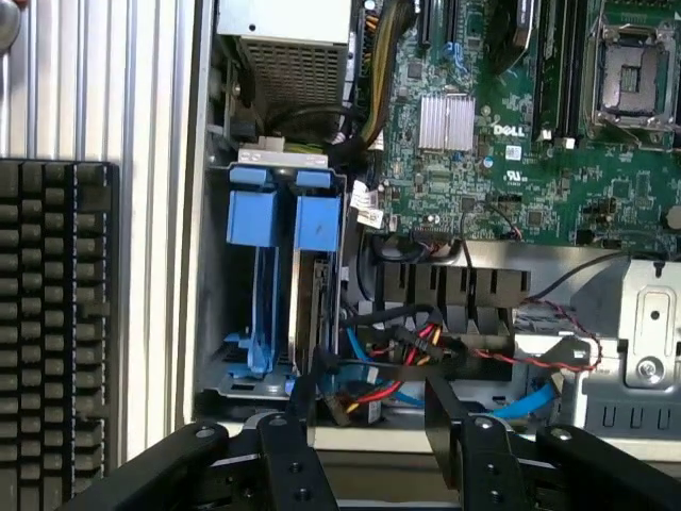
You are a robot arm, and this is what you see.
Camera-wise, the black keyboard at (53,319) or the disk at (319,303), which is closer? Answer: It looks like the disk is nearer.
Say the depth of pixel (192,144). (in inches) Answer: It's 7.6 in away.
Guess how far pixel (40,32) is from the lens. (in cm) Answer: Its depth is about 35.4 cm.
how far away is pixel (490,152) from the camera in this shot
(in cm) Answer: It's roughly 35.0 cm from the lens.
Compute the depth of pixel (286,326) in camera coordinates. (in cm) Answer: It's roughly 26.6 cm from the lens.
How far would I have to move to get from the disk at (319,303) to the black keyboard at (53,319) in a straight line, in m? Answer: Looks like 0.243 m.
